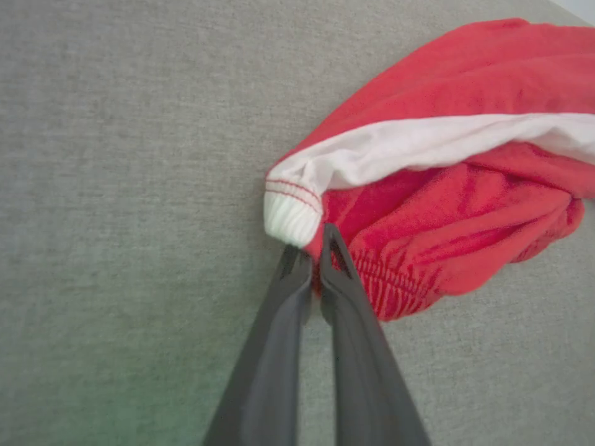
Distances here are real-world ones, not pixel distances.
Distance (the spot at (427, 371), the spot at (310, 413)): 5.5 cm.
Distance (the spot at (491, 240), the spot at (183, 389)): 13.4 cm.
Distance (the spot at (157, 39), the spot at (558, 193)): 20.2 cm.
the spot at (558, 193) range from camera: 14.5 cm.
